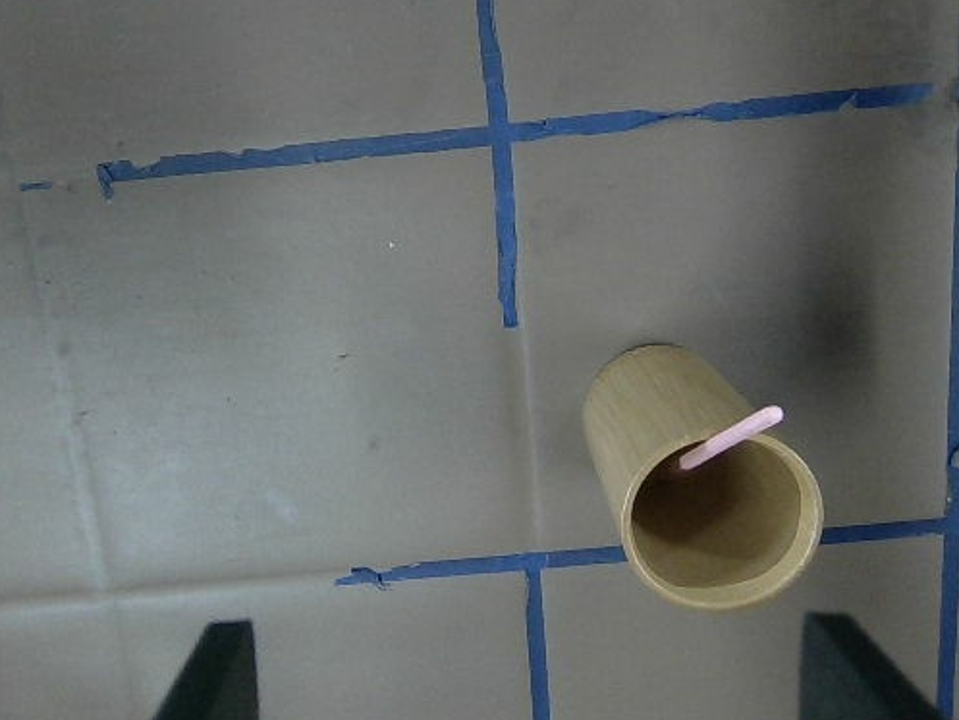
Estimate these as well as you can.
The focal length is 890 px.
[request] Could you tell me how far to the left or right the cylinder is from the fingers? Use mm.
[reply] Right: 109 mm
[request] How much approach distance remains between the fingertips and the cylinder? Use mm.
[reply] 254 mm
